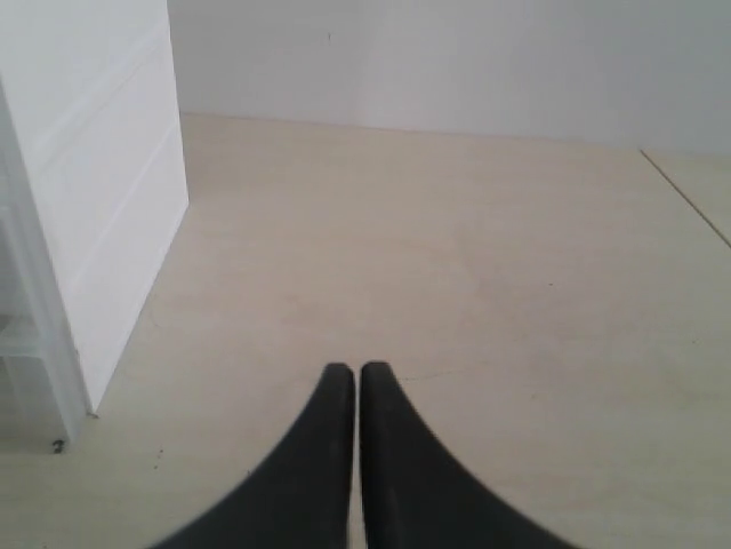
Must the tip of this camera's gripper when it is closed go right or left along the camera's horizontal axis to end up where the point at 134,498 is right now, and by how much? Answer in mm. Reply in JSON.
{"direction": "left", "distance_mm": 111}

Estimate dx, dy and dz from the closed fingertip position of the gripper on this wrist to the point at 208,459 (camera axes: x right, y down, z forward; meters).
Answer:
(-0.081, 0.078, 0.177)

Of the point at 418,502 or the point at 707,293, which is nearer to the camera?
the point at 418,502

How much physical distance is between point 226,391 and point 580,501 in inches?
8.00

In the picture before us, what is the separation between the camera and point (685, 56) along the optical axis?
2.044ft

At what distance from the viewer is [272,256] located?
1.476ft

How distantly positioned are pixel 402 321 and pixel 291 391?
9.9 centimetres

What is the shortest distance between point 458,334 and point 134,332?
0.217 metres

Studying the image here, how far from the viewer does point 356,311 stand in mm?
404

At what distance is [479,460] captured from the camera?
310 mm

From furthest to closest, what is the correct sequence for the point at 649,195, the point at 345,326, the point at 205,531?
the point at 649,195 > the point at 345,326 > the point at 205,531

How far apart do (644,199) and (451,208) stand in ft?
0.696

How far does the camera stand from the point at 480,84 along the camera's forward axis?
641mm

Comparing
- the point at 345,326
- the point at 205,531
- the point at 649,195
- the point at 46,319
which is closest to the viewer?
the point at 205,531

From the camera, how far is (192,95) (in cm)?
65.0

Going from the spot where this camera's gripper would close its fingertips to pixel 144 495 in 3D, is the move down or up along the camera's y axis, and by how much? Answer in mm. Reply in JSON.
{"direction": "down", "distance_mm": 89}

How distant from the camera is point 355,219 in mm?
509

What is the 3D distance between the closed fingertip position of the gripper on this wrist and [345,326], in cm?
27.1

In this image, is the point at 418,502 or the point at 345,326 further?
the point at 345,326

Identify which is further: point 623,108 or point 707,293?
point 623,108

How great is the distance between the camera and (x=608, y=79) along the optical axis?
0.638 metres

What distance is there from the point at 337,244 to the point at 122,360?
0.191m

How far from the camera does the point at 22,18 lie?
8.59 inches

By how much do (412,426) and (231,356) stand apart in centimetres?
28.7

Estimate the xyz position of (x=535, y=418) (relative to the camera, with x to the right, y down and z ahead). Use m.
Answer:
(0.102, 0.101, 0.338)

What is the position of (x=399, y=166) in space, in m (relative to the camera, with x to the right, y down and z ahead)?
(0.038, -0.089, 0.604)

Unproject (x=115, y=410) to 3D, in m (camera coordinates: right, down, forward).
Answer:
(-0.139, 0.090, 0.318)
